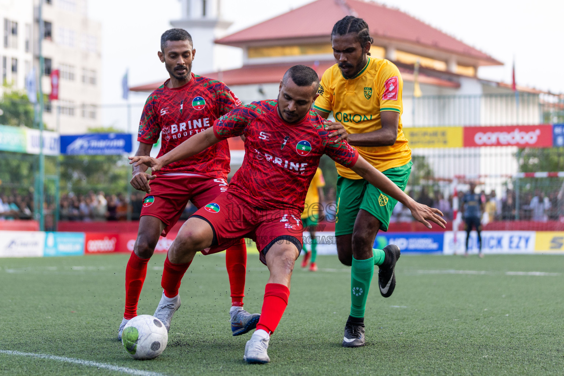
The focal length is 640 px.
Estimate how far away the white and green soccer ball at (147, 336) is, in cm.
404.3
